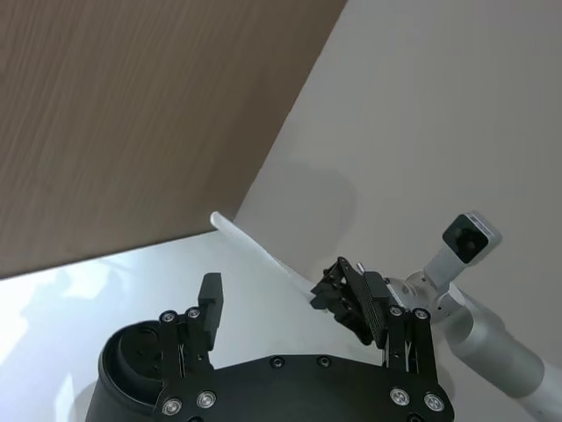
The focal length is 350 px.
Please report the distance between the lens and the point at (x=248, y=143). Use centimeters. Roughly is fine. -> 75 cm.
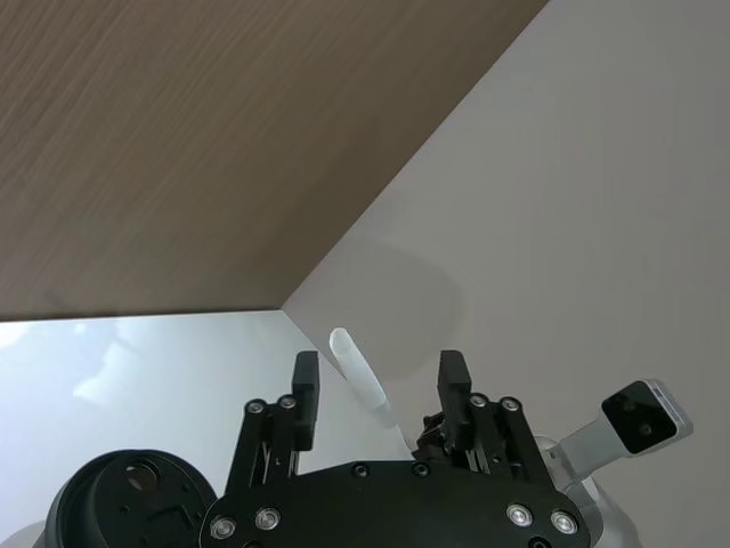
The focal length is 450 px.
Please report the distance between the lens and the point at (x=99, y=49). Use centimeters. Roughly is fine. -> 28 cm.
